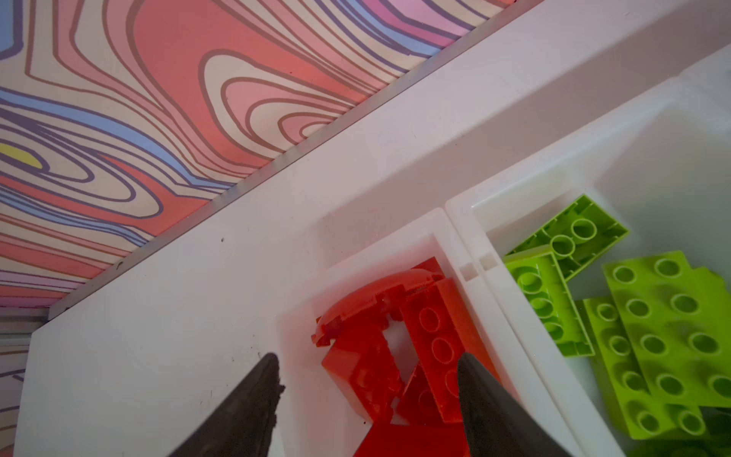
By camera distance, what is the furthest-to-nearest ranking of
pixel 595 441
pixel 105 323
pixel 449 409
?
1. pixel 105 323
2. pixel 449 409
3. pixel 595 441

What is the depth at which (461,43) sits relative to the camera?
287mm

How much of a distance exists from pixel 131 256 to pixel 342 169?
330 mm

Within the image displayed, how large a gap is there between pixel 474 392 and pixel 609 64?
0.276m

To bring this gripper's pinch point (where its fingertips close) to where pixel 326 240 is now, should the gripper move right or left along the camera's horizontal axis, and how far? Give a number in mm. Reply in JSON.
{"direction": "left", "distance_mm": 38}

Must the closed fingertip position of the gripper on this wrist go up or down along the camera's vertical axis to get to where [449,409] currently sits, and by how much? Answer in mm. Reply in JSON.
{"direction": "down", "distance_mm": 42}

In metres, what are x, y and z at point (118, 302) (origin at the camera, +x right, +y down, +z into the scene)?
(-0.304, 0.089, 0.311)

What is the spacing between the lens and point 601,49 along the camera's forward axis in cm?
21.9

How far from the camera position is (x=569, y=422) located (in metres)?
0.096

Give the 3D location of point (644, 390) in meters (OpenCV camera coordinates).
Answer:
(0.143, 0.080, 0.132)

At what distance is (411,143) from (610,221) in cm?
15.8

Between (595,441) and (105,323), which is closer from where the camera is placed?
(595,441)

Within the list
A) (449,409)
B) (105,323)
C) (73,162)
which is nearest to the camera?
(449,409)

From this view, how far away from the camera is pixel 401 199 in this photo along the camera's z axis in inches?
9.21

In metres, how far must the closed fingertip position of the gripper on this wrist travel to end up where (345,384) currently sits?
0.050

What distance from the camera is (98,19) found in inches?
7.16

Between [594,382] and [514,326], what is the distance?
0.098 m

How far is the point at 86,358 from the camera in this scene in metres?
0.299

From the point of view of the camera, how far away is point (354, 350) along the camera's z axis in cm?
13.8

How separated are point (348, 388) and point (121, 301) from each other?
1.109ft

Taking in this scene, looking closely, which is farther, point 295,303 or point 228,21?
point 228,21

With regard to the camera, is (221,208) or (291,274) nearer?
(291,274)

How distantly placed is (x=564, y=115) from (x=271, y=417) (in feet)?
0.895

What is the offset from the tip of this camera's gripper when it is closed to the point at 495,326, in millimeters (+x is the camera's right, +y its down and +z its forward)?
(57, -9, 18)

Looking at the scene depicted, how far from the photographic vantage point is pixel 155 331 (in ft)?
0.913

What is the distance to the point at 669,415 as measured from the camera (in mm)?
127

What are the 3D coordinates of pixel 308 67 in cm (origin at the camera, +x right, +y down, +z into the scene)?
(-6.0, -14.8, 26.0)
